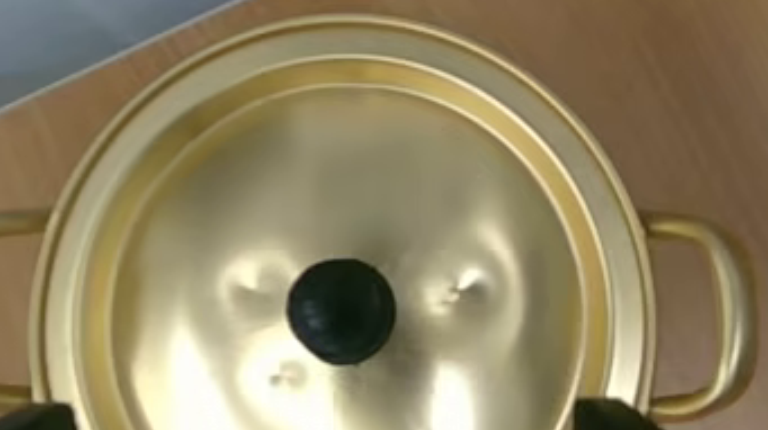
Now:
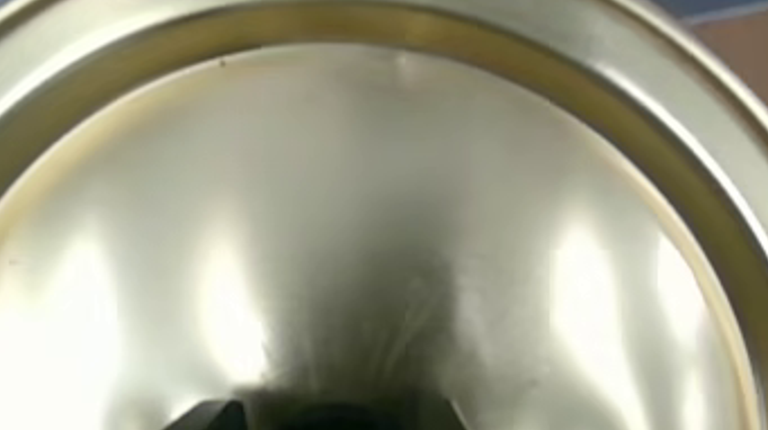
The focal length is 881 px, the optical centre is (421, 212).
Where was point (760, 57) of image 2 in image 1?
out of view
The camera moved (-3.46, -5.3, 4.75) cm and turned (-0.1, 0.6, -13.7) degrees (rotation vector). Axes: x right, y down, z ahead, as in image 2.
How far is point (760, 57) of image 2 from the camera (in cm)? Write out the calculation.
Match in image 1: out of view, so can't triangulate
Depth ≈ 28.8 cm
